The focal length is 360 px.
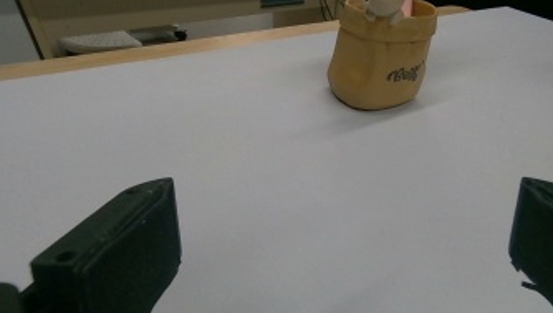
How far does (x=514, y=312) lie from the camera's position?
157 millimetres

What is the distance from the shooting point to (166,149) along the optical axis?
259 mm

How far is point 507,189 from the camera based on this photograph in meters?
0.226

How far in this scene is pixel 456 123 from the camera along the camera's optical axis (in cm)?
29.3

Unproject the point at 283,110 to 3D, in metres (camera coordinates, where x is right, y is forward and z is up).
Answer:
(0.007, 0.306, 0.039)

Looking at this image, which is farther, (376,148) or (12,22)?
(12,22)

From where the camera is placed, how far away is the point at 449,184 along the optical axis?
230 millimetres

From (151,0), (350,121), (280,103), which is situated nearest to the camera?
(350,121)

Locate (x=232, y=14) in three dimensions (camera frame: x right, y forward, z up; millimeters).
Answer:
(-177, 1515, 584)

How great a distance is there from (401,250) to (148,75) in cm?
28.3

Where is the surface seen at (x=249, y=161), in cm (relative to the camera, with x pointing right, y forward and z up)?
(-1.8, 25.0, -0.4)

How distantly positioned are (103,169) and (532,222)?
237 mm

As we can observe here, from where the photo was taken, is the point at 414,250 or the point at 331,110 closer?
the point at 414,250

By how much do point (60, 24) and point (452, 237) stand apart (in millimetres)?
1416

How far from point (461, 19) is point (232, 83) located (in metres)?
0.407

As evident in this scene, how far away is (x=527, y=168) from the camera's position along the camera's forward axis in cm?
24.4

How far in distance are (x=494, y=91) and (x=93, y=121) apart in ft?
1.187

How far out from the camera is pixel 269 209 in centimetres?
21.3

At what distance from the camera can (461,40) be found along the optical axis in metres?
0.459

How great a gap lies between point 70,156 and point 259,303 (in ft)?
0.563

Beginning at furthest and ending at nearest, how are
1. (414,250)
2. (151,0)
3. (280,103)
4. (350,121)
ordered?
1. (151,0)
2. (280,103)
3. (350,121)
4. (414,250)

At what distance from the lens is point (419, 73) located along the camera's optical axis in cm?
29.9

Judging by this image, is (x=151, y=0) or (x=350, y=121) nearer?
(x=350, y=121)
